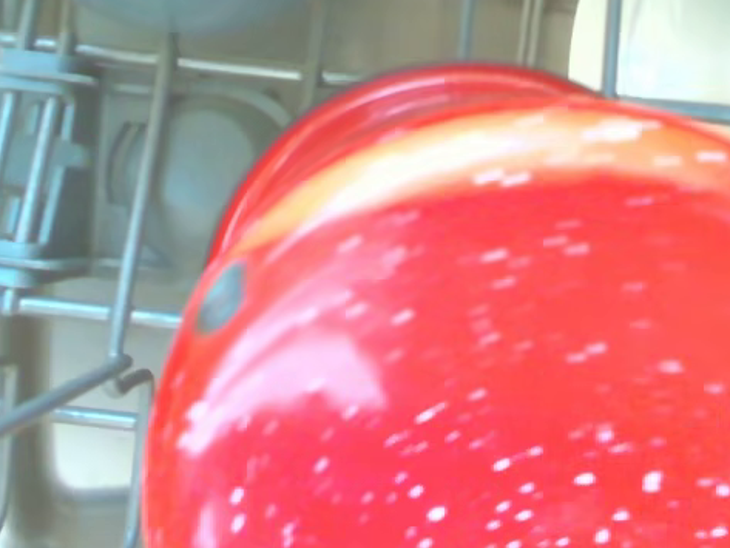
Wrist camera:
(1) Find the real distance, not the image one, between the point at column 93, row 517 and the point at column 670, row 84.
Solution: Approximately 32.1 centimetres
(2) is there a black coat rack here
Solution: No
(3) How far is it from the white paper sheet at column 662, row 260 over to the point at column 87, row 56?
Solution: Not visible
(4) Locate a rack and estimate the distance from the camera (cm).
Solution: column 39, row 257, 19.0 centimetres
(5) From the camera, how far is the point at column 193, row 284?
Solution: Approximately 21.1 centimetres
